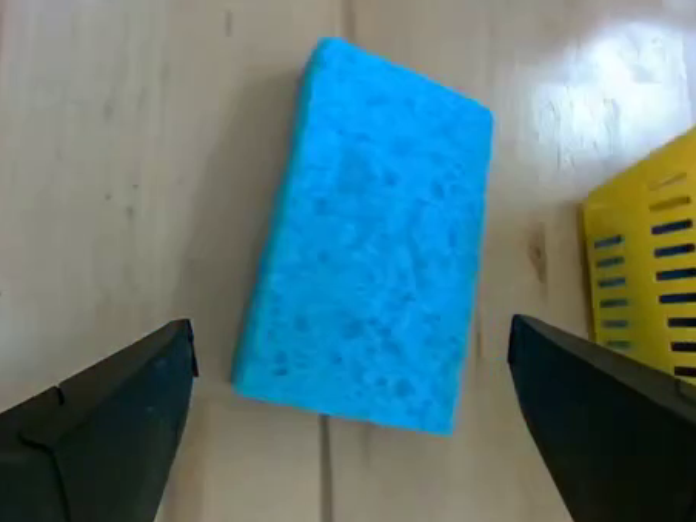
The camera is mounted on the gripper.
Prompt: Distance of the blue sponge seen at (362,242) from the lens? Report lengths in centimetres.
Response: Depth: 13.7 centimetres.

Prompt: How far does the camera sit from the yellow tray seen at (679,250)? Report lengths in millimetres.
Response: Somewhere near 153 millimetres.

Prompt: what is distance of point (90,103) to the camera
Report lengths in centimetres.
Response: Point (90,103) sits about 12.9 centimetres away.

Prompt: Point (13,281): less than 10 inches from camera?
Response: yep

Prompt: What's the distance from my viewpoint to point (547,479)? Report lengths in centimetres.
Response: It's 17.3 centimetres away.

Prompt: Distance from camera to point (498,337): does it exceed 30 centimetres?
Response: nope

